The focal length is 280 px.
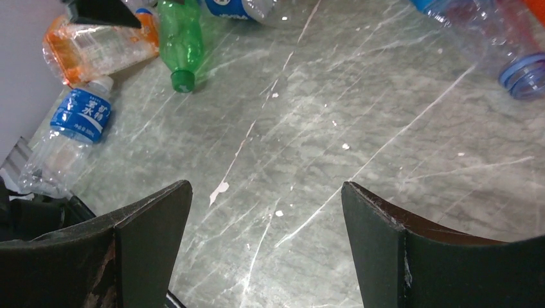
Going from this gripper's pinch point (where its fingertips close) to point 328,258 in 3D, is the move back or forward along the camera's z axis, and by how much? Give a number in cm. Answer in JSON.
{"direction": "forward", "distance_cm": 10.0}

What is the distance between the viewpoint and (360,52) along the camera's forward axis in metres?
0.308

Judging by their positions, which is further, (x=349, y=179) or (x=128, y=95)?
(x=128, y=95)

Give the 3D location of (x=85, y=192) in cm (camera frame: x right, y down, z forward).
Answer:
(-30.1, 6.3, 43.4)

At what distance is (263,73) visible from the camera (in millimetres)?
359

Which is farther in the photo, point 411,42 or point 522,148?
point 411,42

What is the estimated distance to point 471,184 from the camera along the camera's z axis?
0.729 ft

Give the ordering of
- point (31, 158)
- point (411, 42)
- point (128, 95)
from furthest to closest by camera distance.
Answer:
point (31, 158)
point (128, 95)
point (411, 42)

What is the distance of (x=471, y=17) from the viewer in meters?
0.233

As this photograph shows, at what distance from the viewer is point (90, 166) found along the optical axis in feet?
1.485

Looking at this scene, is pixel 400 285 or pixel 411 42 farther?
pixel 411 42

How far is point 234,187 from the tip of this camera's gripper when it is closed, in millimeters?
175

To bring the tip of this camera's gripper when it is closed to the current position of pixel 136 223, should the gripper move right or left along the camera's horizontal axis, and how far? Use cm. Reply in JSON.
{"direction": "left", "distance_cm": 4.2}

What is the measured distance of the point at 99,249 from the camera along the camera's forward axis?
7.4 centimetres

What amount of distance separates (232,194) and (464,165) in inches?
8.91

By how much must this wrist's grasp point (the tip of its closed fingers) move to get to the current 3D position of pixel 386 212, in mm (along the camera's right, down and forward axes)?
(44, 2, -52)

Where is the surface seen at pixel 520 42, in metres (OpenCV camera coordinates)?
(0.193, -0.088, 0.219)

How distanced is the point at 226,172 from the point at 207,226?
0.064 m

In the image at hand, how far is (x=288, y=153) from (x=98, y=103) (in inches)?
13.54

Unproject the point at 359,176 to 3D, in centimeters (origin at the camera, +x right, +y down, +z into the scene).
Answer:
(7.7, 2.2, 26.2)

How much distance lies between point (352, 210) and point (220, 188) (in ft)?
0.733

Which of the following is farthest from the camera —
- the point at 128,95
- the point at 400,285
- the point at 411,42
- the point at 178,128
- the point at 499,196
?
the point at 128,95

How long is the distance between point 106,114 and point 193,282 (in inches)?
12.78

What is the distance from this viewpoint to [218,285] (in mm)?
285

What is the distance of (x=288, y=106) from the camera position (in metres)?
0.325

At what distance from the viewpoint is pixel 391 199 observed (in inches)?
9.59

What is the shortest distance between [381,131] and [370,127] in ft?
0.038
